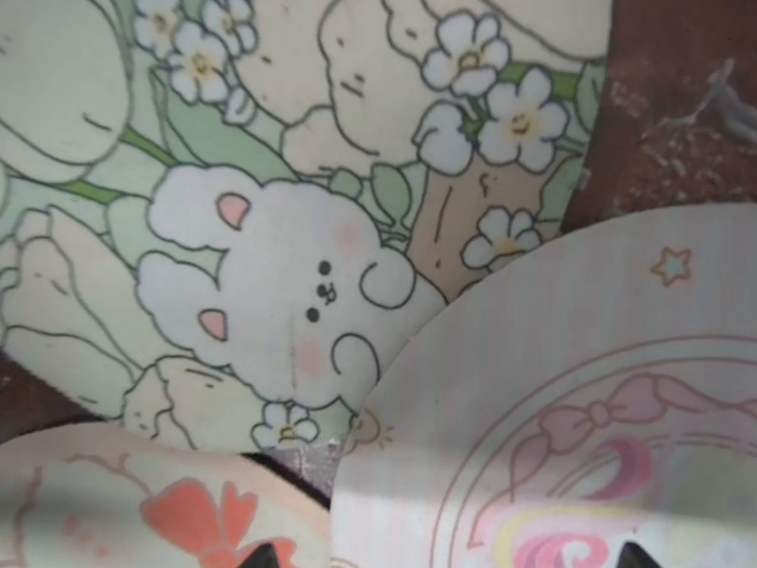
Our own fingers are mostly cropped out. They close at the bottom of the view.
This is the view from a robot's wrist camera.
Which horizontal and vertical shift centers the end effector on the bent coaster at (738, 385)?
To point right at the bent coaster at (738, 385), I need to shift 0.067 meters right and 0.029 meters up.
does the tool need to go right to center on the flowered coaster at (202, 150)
no
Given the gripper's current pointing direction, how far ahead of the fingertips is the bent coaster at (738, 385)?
Looking down the gripper's axis, the fingertips are behind the bent coaster at (738, 385) by 0.022 meters.
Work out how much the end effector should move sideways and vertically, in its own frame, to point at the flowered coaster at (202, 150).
The alignment correction needed for the flowered coaster at (202, 150) in gripper coordinates is 0.056 meters left and 0.075 meters up.
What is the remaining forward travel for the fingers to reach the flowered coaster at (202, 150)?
The fingertips would draw even with the flowered coaster at (202, 150) after a forward move of 0.042 meters.
